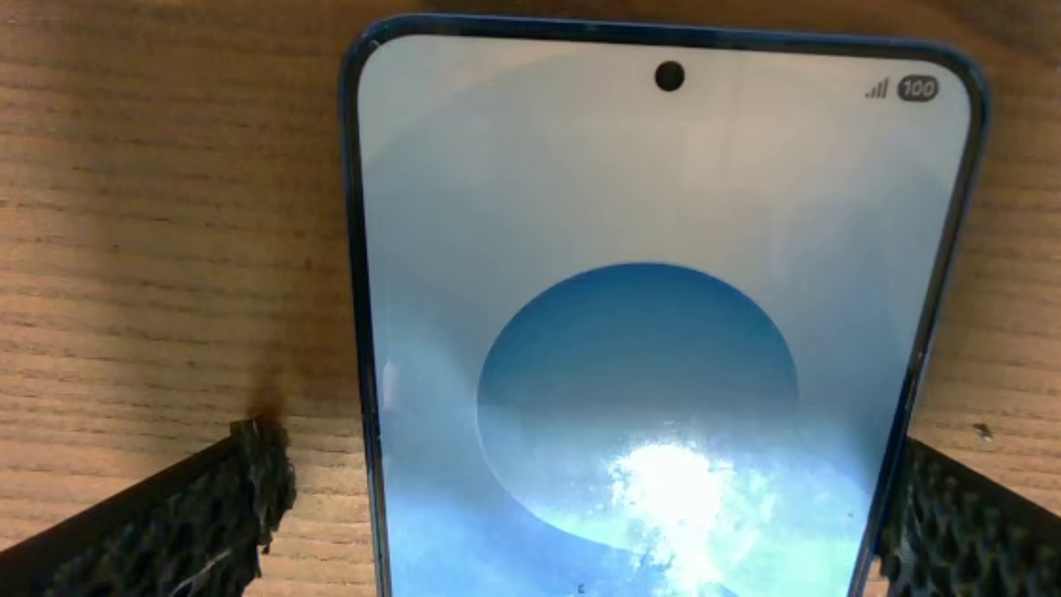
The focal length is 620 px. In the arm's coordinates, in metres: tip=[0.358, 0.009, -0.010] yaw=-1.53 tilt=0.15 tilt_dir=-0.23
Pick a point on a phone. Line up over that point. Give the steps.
Phone: at (666, 293)
Spot straight below the gripper: (569, 474)
Gap right in the image: about 0.011 m
Gap up in the image: about 0.033 m
Image right, in the arm's axes = (cos(yaw), sin(yaw)) = (cos(-1.53), sin(-1.53)) = (0.041, -0.999)
Image up, in the arm's axes = (-sin(yaw), cos(yaw)) = (0.999, 0.041)
Move = gap right * image right + gap up * image up = 0.011 * (0.041, -0.999) + 0.033 * (0.999, 0.041) = (0.033, -0.010) m
New position = tip + move = (0.358, 0.009) + (0.033, -0.010) = (0.391, -0.001) m
Length of the move = sqrt(0.033^2 + (-0.010)^2) = 0.034 m
Already lined up (within 0.02 m)? 0.034 >= 0.02, so no
